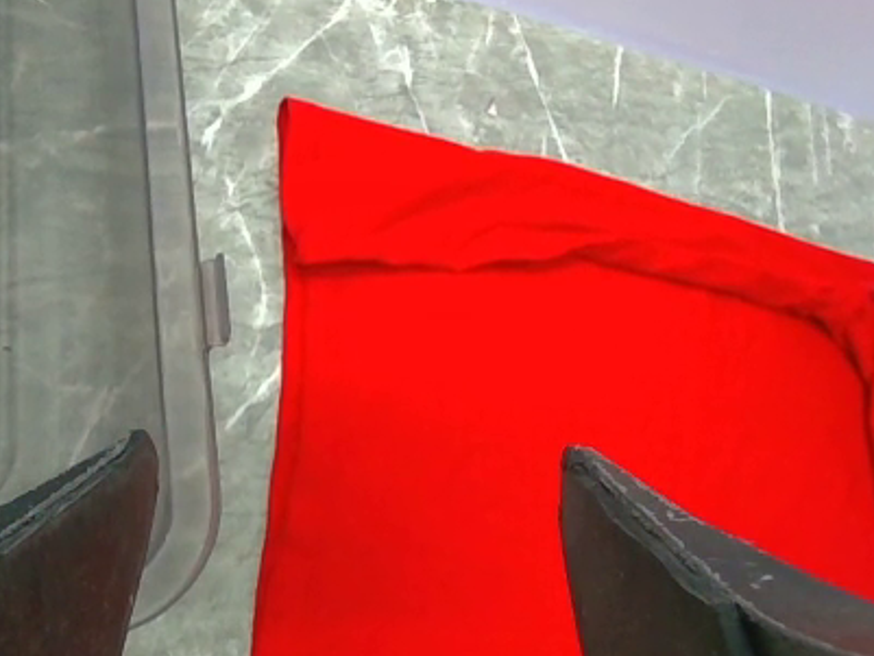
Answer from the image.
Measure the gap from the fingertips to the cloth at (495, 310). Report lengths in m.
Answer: 0.330
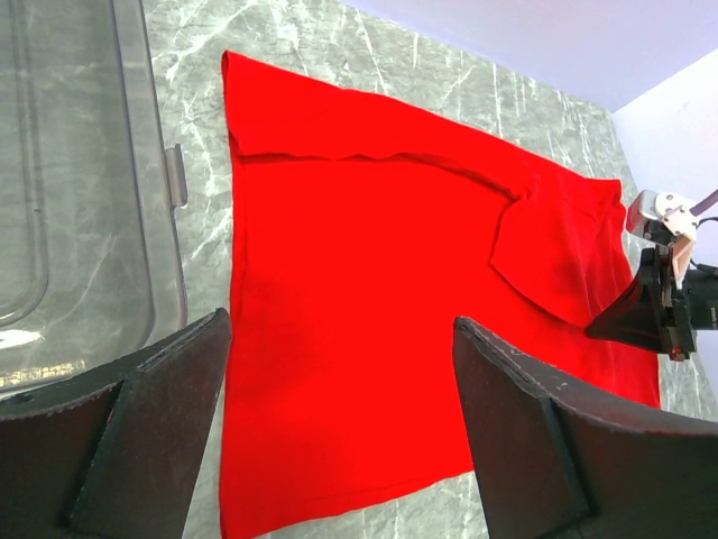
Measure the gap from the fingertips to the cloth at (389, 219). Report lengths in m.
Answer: 0.292
